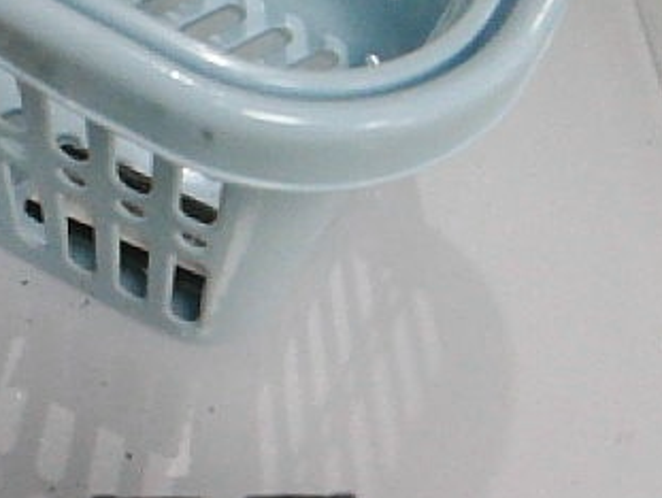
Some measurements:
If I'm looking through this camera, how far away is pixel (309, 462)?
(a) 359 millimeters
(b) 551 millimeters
a
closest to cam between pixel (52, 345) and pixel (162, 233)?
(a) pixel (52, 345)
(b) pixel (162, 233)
b
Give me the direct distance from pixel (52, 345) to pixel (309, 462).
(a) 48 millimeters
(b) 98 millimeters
b
